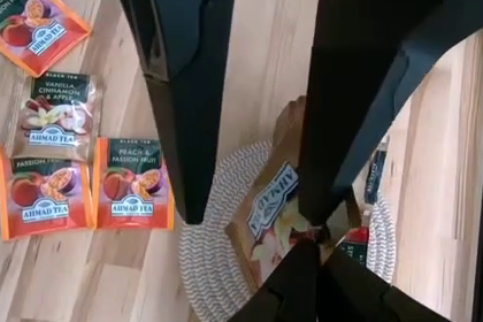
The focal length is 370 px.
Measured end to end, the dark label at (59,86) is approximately 4.3cm.
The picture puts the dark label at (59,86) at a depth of 30.6cm.
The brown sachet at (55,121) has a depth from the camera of 29.9cm.
